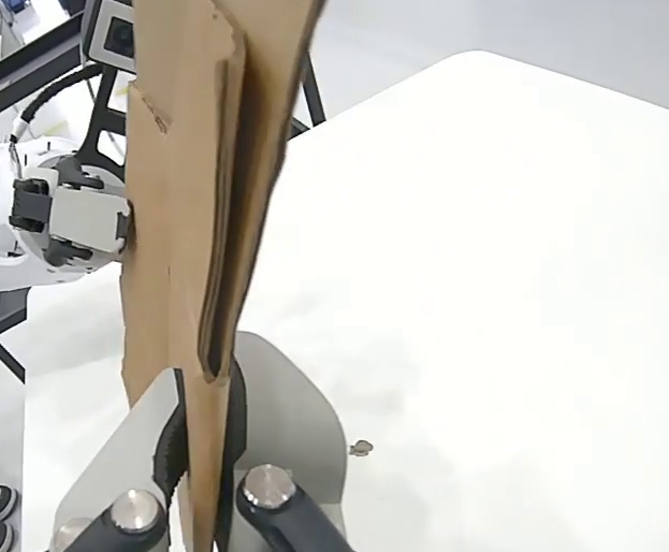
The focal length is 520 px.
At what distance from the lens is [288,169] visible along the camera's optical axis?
0.59 meters

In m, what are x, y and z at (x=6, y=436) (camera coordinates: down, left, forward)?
(0.384, 0.773, 1.076)

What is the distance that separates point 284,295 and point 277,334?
4.3cm

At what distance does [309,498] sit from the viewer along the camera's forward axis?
79 mm

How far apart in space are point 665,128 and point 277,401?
483 mm

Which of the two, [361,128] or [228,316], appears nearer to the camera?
[228,316]

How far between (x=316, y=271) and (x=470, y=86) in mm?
301

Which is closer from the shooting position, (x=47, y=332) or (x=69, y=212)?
(x=69, y=212)

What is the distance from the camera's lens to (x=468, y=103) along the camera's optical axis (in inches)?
23.33

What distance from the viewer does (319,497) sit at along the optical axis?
3.41 inches

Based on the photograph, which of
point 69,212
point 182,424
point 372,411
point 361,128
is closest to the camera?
point 182,424

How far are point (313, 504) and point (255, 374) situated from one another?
31 mm

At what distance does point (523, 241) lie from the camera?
0.42 m

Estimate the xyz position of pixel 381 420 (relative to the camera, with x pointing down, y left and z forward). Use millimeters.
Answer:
(92, -28, 330)

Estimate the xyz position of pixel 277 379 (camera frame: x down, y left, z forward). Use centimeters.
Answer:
(2.1, 1.1, 10.2)

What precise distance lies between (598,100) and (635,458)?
35.8 centimetres

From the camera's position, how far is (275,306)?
43.3cm

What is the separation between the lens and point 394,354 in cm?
36.7

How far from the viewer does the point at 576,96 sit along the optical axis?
1.795 ft

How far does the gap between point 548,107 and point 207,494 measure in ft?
1.77

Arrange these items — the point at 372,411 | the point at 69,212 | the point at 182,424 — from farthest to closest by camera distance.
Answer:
1. the point at 372,411
2. the point at 69,212
3. the point at 182,424

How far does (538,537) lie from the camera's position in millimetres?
262

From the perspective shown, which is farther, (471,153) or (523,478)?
(471,153)
